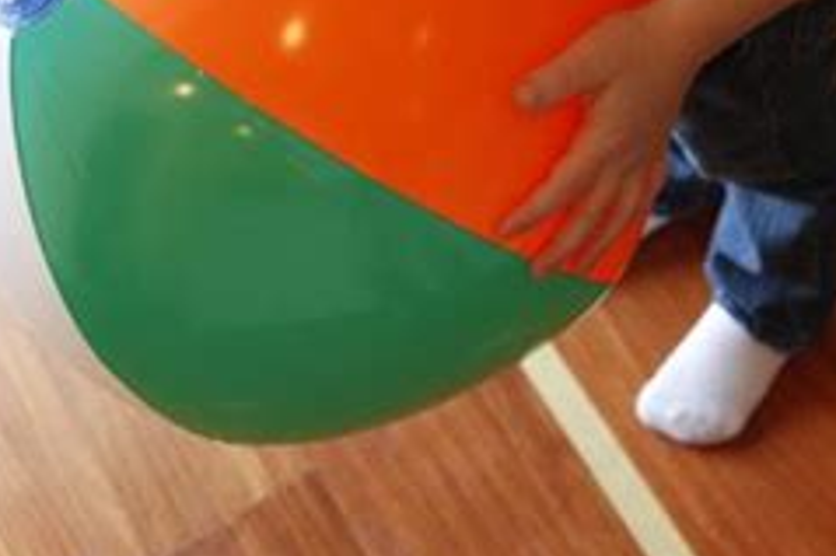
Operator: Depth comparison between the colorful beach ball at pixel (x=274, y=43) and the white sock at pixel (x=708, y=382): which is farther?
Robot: white sock
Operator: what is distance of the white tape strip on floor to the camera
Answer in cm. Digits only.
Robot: 152.6
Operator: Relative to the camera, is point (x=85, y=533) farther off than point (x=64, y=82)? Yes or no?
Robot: yes
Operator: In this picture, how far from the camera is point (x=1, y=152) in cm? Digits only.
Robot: 107.7
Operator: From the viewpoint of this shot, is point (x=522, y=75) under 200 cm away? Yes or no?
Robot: yes
